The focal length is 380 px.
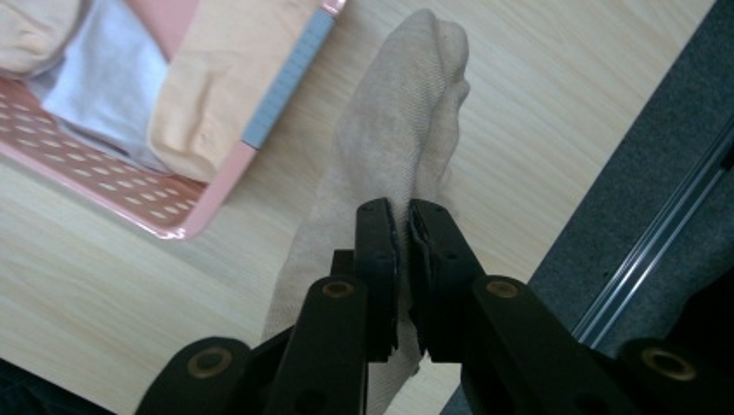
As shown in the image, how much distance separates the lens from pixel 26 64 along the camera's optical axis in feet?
0.754

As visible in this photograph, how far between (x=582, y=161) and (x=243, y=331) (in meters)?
0.300

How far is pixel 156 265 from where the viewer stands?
0.280m

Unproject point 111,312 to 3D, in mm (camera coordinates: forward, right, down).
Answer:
(281, -192, 79)

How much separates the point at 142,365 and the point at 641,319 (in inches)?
47.72

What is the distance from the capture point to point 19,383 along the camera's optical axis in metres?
0.283

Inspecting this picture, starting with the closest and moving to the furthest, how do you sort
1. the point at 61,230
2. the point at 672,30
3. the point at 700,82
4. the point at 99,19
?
1. the point at 99,19
2. the point at 61,230
3. the point at 672,30
4. the point at 700,82

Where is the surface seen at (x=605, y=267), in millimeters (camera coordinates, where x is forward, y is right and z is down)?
(1007, 643, 162)

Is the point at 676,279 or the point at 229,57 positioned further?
the point at 676,279

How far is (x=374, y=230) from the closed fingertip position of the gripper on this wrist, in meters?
0.024

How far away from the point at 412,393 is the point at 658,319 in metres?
1.079

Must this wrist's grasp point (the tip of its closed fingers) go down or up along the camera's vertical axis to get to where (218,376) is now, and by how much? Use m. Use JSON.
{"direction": "down", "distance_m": 0.017}

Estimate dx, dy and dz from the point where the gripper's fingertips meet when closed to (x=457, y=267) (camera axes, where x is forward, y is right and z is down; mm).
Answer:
(-37, 10, 5)

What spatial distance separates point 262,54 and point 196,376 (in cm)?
25.2

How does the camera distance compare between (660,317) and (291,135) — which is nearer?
(291,135)

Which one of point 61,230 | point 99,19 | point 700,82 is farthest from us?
point 700,82

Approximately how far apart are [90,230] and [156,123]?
9.8 cm

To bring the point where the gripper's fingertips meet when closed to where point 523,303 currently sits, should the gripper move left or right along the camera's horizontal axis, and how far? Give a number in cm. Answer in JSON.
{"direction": "right", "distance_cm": 1.9}

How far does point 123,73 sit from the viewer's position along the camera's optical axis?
0.245 metres

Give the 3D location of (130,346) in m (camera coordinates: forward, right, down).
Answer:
(0.285, -0.180, 0.107)

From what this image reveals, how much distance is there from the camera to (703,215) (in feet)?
3.339

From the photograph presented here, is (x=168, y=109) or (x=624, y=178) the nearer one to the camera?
(x=168, y=109)

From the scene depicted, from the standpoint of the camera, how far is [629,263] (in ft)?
3.324

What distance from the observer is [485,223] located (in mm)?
298

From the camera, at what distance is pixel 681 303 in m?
1.042

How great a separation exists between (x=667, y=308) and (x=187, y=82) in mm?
1294

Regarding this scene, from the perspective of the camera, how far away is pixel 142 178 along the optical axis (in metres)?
0.244
